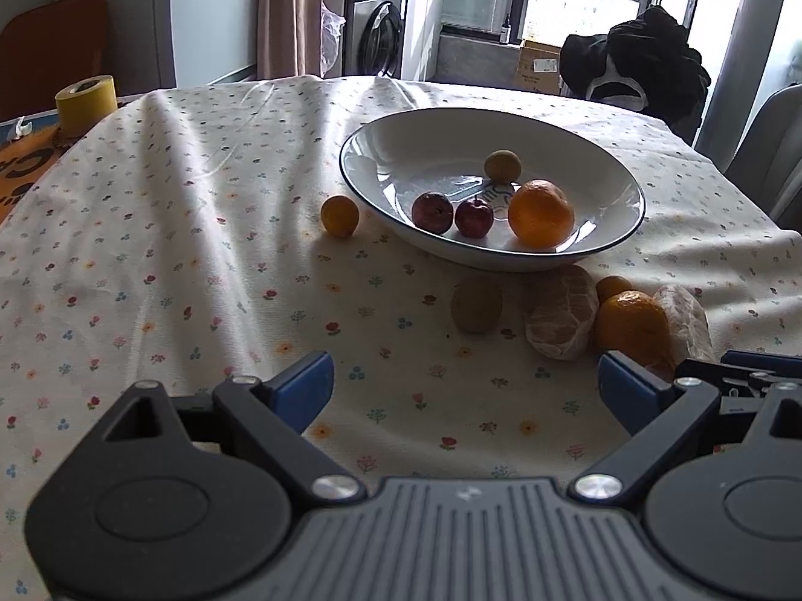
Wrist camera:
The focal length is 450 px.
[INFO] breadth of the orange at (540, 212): 38 mm
